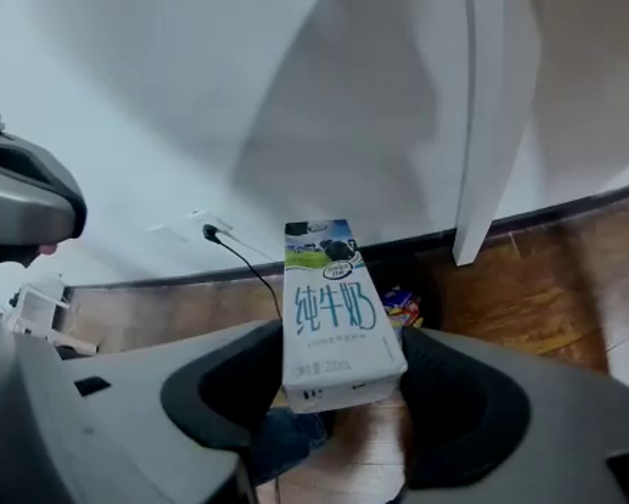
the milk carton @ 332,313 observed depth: 103 mm.
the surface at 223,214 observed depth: 498 mm.
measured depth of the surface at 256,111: 263 mm.
